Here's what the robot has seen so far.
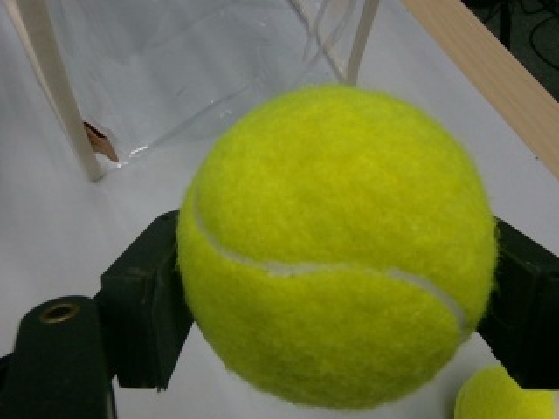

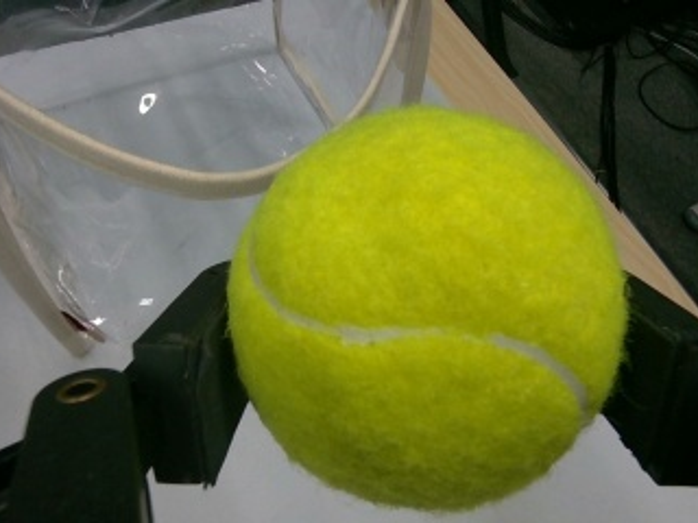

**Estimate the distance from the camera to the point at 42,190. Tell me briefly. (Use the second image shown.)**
35.1 cm from the camera.

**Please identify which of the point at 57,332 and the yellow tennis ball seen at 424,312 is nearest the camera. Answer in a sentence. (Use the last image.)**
It looks like the yellow tennis ball seen at 424,312 is nearer.

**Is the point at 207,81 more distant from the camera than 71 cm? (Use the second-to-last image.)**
no

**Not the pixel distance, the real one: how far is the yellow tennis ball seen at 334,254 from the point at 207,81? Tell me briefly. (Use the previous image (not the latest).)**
Straight line: 30.3 cm.

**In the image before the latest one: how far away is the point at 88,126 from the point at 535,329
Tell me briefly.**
Just about 24.2 cm.

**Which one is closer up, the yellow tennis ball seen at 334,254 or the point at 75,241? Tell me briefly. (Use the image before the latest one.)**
Going with the yellow tennis ball seen at 334,254.

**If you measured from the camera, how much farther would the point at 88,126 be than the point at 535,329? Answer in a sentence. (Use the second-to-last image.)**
Depth difference is 16.4 cm.

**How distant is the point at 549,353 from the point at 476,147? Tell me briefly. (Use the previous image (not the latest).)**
About 29.4 cm.

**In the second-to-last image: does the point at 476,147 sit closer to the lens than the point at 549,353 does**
no

